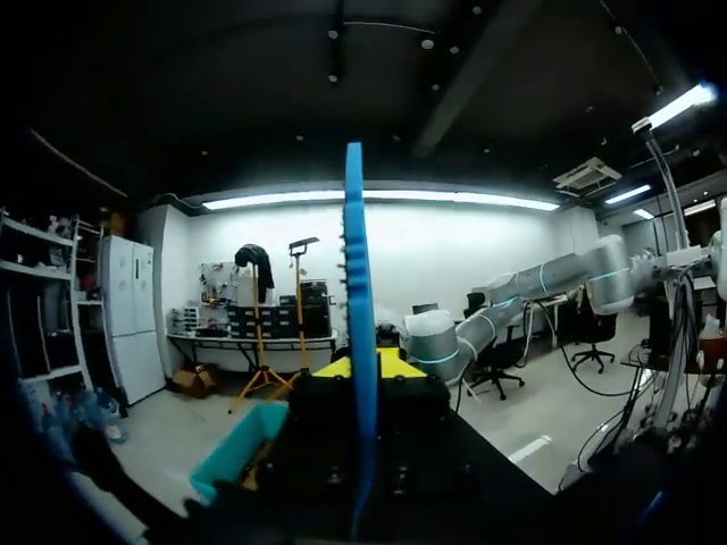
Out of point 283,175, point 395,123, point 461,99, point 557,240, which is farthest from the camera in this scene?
point 557,240

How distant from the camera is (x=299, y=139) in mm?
2952

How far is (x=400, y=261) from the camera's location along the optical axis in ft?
10.68

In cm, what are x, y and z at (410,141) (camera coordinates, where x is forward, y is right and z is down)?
(301.3, 58.6, -176.9)

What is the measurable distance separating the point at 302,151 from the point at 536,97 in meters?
3.29

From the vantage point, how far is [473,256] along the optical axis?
3.37 metres

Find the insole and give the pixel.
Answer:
[354, 285]

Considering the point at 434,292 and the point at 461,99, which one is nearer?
the point at 461,99

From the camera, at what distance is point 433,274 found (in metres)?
3.26

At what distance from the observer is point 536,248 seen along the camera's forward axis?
3.50 meters

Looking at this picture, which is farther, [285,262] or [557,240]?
[557,240]

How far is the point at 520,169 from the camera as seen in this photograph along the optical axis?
3444mm

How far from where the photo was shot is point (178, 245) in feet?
8.97

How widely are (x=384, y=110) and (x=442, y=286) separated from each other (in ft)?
8.16

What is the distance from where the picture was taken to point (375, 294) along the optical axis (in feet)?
10.30

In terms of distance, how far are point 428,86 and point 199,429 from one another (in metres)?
4.18

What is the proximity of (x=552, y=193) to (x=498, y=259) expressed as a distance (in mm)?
2000

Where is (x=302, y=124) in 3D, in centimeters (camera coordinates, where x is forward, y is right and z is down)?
(267.4, -87.6, -188.3)
